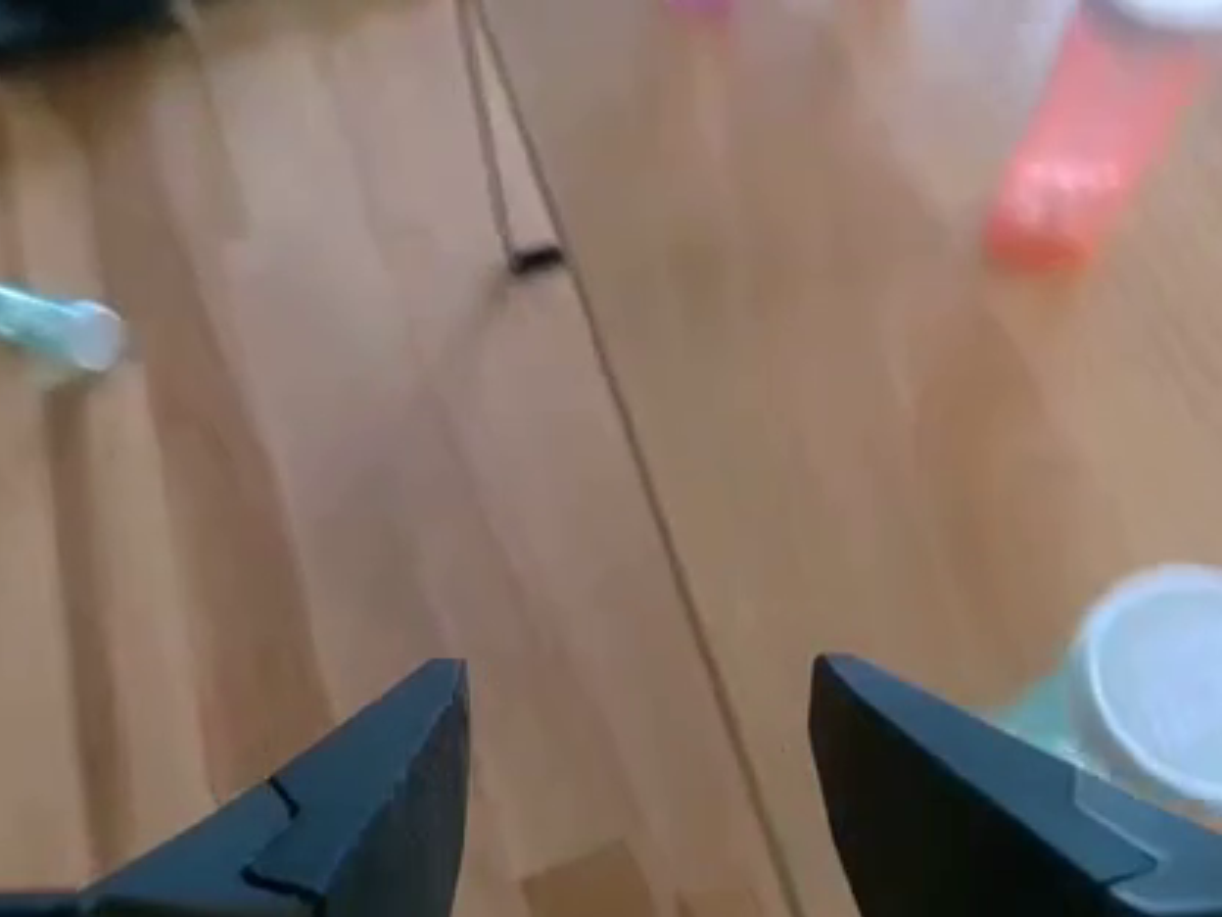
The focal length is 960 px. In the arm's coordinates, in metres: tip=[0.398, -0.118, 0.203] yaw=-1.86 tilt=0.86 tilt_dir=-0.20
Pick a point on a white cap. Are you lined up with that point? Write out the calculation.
White cap: pixel (1208, 677)
Where the gripper would land if it went straight down: (662, 910)
Offset right in the picture ≈ 0.080 m
Offset up in the picture ≈ 0.011 m
Picture right, in the arm's axes = (cos(yaw), sin(yaw)) = (cos(-1.86), sin(-1.86)) = (-0.285, -0.958)
Picture up, in the arm's axes = (-sin(yaw), cos(yaw)) = (0.958, -0.285)
Move = offset right * picture right + offset up * picture up = 0.080 * (-0.285, -0.958) + 0.011 * (0.958, -0.285) = (-0.012, -0.080) m
Target = tip + move = (0.398, -0.118) + (-0.012, -0.080) = (0.386, -0.198) m
Distance to move = sqrt((-0.012)^2 + (-0.080)^2) = 0.081 m
Lined up (within 0.02 m)? 0.081 >= 0.02, so no
